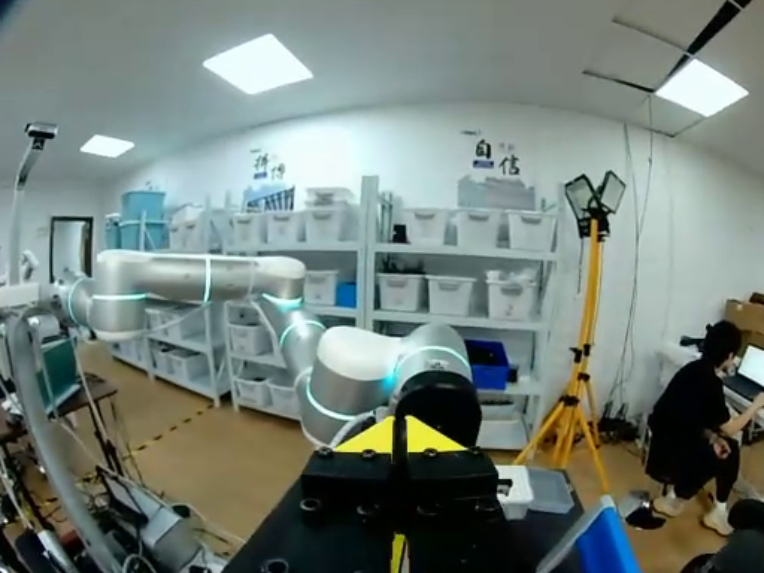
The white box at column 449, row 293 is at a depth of 185 cm.
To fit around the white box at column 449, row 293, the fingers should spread 25 cm.
